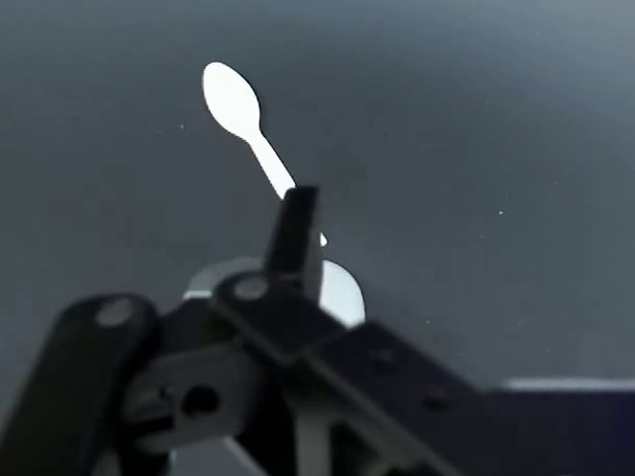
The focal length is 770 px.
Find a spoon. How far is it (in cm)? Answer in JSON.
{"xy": [228, 93], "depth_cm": 50.9}
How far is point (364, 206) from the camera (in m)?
0.529
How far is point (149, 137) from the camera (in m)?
0.518
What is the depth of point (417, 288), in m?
0.543
